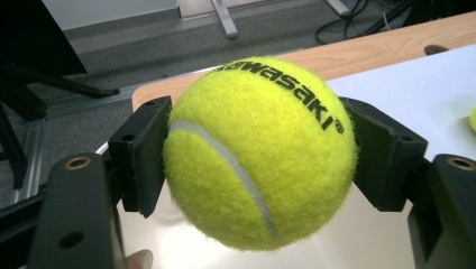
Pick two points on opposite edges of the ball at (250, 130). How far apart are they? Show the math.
Actual size ≈ 5.3 cm
Edges: (223, 66), (296, 241)
Apparent size = √((296 - 223)² + (241 - 66)²) = 190 px
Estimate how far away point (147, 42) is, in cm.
146.2
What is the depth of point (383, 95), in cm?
36.2
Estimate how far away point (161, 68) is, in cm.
134.1
